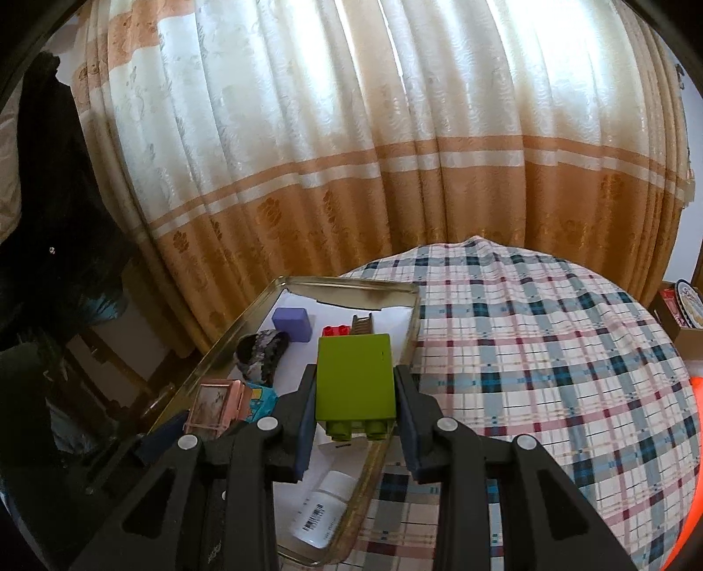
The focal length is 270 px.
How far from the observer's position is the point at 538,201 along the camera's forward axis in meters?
0.48

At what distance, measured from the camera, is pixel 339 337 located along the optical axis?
0.389ft

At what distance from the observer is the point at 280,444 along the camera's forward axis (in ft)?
0.24

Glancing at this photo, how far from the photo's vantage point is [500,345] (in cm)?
26.3

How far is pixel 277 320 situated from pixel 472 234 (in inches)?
18.54

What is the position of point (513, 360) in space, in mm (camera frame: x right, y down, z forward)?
(167, 61, 243)

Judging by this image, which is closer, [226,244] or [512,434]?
[512,434]

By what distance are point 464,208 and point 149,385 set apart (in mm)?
1107

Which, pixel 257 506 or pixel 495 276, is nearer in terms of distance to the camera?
pixel 257 506

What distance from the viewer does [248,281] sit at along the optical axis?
0.83 metres

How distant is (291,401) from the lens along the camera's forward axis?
3.58 inches

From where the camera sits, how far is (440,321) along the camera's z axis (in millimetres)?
314

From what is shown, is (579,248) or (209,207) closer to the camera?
(579,248)

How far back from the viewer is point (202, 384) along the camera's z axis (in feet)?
0.54

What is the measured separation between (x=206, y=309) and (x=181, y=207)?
0.41 meters

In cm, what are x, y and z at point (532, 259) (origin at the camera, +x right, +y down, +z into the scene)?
(28.1, -6.8, 35.5)

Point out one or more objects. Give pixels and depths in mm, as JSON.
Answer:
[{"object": "white bottle", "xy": [322, 512], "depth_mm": 128}, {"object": "green block", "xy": [355, 380], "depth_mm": 107}, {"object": "blue packet", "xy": [258, 401], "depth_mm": 217}]

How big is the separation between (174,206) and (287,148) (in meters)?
0.45
